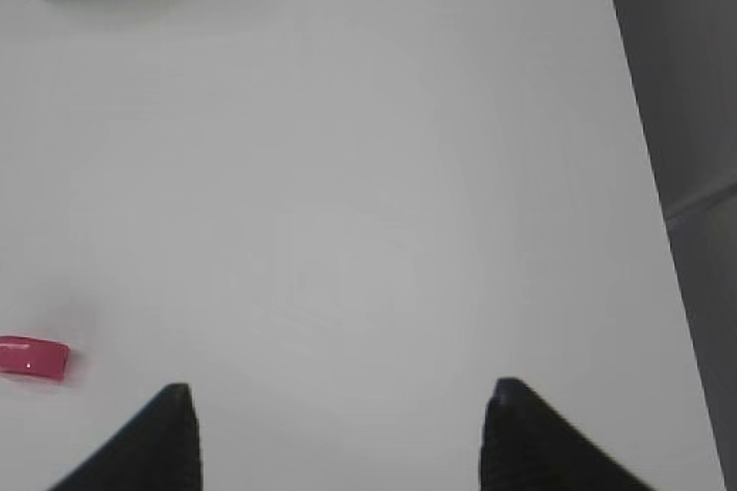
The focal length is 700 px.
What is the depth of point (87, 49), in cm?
44.5
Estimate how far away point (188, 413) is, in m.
0.106
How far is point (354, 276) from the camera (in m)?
0.430
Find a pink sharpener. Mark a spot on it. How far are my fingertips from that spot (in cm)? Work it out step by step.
Where the fingertips would meet: at (338, 402), depth ≈ 12.1 cm
Pink sharpener: at (26, 357), depth ≈ 35.3 cm
Forward = object depth - fingertip depth = 35.3 - 12.1 = 23.2 cm
Right of the fingertips ≈ -15.9 cm
Down from the fingertips ≈ 2.6 cm
Straight-line distance = √(forward² + right² + down²) = √(23.2² + (-15.9)² + 2.6²) = 28.2 cm
